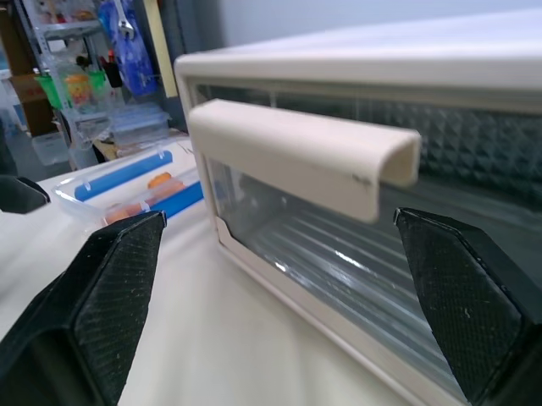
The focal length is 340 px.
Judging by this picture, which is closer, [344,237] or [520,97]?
[520,97]

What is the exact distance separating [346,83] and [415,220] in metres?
0.08

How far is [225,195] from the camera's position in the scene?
292 millimetres

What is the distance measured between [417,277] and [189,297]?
246mm

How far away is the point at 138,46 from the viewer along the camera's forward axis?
103.6cm

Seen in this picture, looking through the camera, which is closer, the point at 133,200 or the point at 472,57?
the point at 472,57

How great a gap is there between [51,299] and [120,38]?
1.18 meters

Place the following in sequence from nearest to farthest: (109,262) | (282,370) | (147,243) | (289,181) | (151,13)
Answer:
(109,262) → (147,243) → (289,181) → (282,370) → (151,13)

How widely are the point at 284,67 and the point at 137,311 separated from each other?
134 mm

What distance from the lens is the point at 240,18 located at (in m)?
0.86

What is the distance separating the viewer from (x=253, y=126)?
0.16 metres

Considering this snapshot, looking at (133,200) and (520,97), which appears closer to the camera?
(520,97)

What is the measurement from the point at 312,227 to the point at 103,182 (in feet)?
0.95

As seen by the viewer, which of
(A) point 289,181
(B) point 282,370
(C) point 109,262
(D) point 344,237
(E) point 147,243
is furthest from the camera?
(D) point 344,237

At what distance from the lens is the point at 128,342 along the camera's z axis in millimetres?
73

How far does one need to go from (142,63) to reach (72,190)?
0.80m

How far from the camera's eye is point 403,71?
120mm

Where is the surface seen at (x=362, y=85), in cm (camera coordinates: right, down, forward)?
(4.1, -5.0, 14.2)

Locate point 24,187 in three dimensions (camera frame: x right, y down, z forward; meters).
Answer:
(-0.170, -0.010, 0.232)

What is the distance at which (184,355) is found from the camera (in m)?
0.24

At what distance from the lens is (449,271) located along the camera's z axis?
0.240ft

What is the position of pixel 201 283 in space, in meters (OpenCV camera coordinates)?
(-0.061, 0.077, 0.313)

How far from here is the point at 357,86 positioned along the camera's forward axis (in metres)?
0.14
